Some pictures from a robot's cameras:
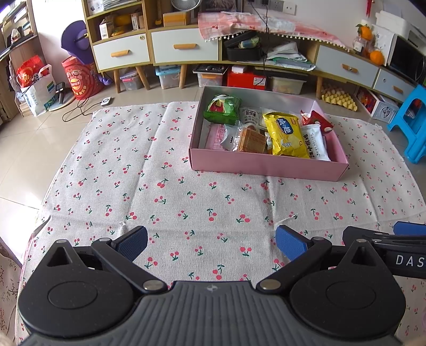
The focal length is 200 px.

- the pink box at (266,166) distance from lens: 27.3 cm
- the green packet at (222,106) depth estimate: 30.7 cm
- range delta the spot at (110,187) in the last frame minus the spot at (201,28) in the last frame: -48.7 cm
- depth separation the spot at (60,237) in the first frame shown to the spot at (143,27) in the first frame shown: 60.9 cm
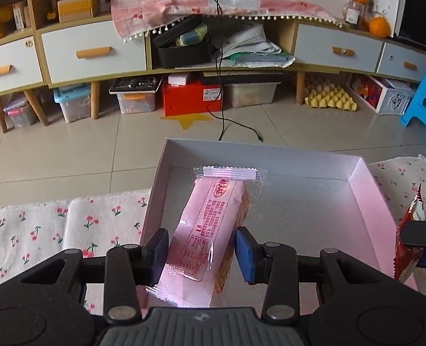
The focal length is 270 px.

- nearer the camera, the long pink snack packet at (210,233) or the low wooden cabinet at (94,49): The long pink snack packet
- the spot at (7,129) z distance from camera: 89.1 cm
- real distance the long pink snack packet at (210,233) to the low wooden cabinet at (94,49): 84.0 cm
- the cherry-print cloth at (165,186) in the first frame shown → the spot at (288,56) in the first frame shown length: 100.6 cm
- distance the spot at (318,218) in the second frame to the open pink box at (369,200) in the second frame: 6.8 cm
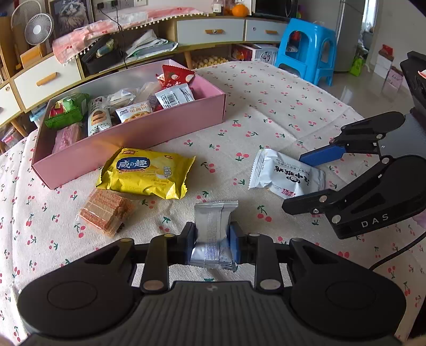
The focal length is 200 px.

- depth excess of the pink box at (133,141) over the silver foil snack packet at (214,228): 7.1 cm
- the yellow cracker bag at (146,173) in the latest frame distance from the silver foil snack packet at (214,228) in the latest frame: 8.0 cm
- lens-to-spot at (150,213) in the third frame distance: 17.0 cm
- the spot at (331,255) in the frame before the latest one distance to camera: 9.1 cm
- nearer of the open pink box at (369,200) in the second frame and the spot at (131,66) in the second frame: The open pink box at (369,200) in the second frame
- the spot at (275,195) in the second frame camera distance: 30.1 cm
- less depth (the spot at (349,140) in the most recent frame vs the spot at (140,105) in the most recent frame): The spot at (349,140) in the most recent frame
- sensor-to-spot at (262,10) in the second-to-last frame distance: 78.8 cm
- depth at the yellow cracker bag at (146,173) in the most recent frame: 17.0 cm
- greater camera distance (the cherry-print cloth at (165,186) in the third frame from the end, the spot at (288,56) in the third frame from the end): The spot at (288,56) in the third frame from the end
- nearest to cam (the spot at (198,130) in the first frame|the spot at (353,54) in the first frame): The spot at (198,130) in the first frame
